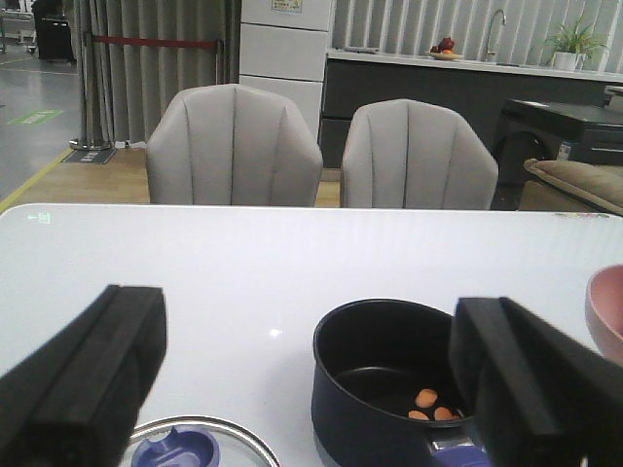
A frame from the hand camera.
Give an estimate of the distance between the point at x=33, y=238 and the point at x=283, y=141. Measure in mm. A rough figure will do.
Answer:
Roughly 783 millimeters.
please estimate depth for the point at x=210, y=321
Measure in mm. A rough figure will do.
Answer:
Roughly 591 millimeters.
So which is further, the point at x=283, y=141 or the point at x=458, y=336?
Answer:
The point at x=283, y=141.
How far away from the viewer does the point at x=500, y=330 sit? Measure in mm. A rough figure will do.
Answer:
Roughly 95 millimeters.
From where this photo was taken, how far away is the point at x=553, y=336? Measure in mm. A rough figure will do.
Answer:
Roughly 86 millimeters.
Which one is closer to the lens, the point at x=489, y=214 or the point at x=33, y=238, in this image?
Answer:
The point at x=33, y=238.
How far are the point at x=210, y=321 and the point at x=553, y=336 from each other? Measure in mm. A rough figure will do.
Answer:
Roughly 544 millimeters.
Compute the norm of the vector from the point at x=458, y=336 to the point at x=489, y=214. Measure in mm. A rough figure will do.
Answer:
Roughly 1008 millimeters.
